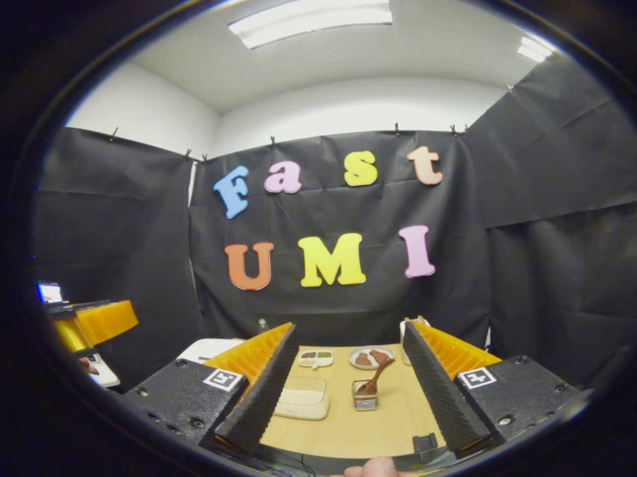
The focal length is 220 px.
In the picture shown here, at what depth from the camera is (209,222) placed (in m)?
1.206

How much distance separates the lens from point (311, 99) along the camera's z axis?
167.8 centimetres

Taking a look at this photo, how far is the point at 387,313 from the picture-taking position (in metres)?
1.048

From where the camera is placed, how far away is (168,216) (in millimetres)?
1113

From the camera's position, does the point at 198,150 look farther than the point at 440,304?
Yes

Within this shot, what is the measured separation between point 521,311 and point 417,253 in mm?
722

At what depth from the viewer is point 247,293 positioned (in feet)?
3.898

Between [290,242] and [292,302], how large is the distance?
0.391 metres

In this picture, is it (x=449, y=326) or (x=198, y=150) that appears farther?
(x=198, y=150)

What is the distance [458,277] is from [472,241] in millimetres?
262

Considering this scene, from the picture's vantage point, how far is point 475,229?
40.29 inches

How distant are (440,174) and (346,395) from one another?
1.428 m

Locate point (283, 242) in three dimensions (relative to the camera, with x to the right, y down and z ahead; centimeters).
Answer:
(-20.7, 2.8, 122.8)

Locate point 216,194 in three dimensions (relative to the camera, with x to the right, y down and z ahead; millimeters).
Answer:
(-666, -319, 1242)

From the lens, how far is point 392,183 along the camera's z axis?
120.2 cm

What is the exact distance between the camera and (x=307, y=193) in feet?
4.148

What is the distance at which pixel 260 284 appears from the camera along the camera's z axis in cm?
119.2

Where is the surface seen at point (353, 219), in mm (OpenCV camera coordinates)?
(198, -123, 1208)

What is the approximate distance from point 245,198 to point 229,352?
1297mm

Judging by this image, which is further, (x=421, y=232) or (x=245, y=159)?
(x=245, y=159)

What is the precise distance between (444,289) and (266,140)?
5.828ft
